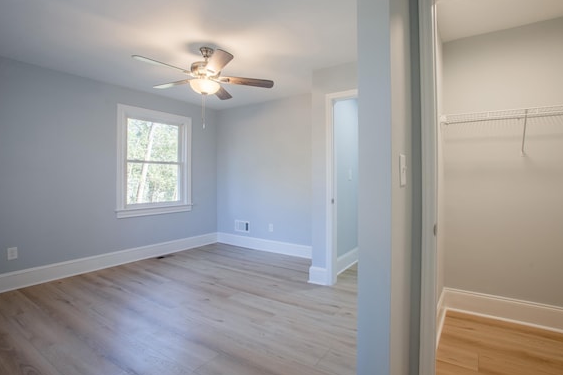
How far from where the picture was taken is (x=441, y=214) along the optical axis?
207 cm

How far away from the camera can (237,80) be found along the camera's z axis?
2.55m

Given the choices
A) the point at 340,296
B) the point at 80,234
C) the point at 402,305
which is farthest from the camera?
the point at 80,234

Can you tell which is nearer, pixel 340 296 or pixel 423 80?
pixel 423 80

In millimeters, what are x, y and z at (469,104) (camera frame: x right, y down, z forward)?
(1688, -745, 2281)

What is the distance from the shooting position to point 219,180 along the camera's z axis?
5080 mm

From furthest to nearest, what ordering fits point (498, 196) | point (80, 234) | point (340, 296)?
1. point (80, 234)
2. point (340, 296)
3. point (498, 196)

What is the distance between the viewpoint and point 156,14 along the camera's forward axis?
2051mm

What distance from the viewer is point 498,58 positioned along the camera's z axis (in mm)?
2145

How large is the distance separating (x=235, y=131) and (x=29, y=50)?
2657 mm

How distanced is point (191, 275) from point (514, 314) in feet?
10.7

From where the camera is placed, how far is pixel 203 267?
3.68 m

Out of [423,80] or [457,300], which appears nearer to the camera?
[423,80]

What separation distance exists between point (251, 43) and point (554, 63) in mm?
2512

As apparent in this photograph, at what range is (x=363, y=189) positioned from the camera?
106 centimetres

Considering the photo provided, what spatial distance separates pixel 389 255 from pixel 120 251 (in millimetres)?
3915

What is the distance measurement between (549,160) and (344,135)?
209cm

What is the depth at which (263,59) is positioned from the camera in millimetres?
2814

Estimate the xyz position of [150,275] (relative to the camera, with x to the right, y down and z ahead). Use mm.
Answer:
(-1585, 1066, 3404)

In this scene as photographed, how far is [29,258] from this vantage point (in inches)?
124

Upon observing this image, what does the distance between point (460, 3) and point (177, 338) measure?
321 cm

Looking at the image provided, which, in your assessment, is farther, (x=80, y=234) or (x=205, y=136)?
(x=205, y=136)

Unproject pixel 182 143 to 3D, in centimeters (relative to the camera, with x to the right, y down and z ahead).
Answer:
(-166, -75, 460)
